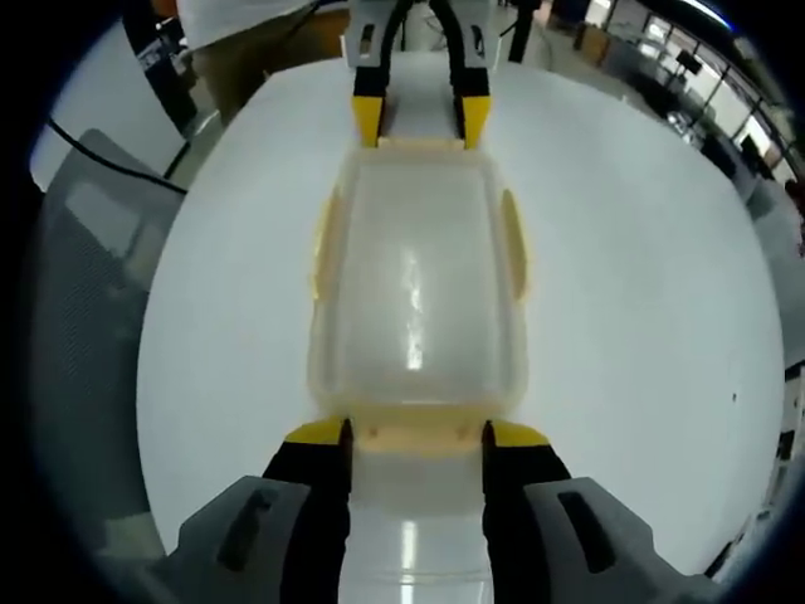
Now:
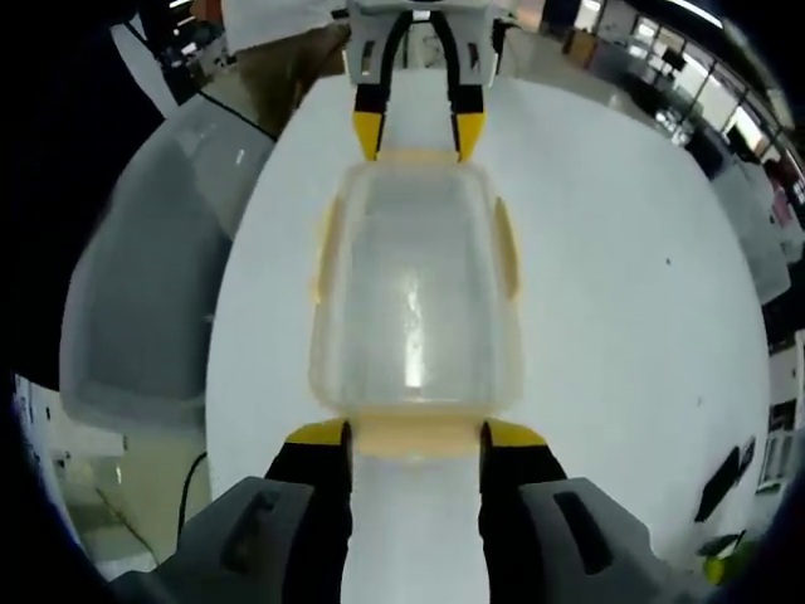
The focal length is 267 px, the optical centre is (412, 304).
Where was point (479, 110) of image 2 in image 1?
moved
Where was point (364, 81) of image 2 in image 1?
moved
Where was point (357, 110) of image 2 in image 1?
moved
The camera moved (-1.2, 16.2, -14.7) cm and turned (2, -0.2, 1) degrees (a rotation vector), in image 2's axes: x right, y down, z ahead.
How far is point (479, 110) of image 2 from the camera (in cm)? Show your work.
Match in image 1: it moved, so can't triangulate
Depth by eye ≈ 14.7 cm
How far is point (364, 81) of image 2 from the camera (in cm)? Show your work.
Match in image 1: it moved, so can't triangulate
Depth by eye ≈ 13.5 cm
